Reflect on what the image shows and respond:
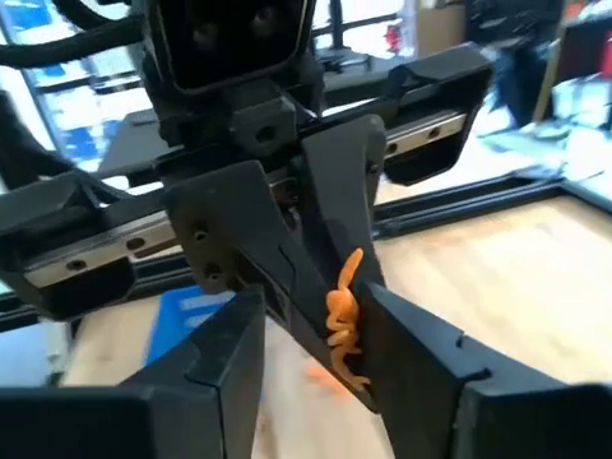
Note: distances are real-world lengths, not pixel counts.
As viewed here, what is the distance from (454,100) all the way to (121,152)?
3.329ft

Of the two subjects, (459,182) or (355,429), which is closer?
(355,429)

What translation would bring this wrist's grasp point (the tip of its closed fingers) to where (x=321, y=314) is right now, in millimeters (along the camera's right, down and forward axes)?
(1, 5, 4)

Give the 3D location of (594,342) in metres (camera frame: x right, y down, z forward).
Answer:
(0.272, 0.107, 0.406)

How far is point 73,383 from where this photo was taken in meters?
0.445

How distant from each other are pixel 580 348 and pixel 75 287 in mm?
435

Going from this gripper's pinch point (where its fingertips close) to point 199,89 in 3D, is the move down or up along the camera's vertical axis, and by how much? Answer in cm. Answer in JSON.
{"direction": "up", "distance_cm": 6.5}

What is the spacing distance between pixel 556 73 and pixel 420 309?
2.987 meters

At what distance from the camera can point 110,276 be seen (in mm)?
156

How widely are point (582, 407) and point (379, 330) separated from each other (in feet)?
0.172

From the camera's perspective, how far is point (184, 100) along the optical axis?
0.136m

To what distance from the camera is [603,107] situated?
3027mm

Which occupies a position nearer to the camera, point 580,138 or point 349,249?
point 349,249

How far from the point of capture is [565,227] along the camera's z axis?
0.571 metres

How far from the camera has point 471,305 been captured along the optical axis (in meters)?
0.471

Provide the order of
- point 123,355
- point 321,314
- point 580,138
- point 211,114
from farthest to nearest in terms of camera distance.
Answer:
point 580,138, point 123,355, point 211,114, point 321,314

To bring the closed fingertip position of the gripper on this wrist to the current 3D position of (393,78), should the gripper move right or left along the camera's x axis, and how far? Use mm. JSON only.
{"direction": "right", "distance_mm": 29}

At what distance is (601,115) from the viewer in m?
3.044

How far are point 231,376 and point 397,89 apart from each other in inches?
5.07

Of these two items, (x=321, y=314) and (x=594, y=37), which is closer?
(x=321, y=314)

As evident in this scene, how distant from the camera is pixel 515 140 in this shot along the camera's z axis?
9.478 feet

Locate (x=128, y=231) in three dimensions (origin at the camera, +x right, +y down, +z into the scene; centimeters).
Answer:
(-6.0, 0.1, 13.7)

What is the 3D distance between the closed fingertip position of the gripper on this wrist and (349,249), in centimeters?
2.1

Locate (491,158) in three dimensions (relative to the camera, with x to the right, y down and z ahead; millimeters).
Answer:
(329, -126, 756)

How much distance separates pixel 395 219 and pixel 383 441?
345 millimetres

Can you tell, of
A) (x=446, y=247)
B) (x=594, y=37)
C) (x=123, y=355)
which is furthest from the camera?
(x=594, y=37)

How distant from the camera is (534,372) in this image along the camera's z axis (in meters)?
0.065
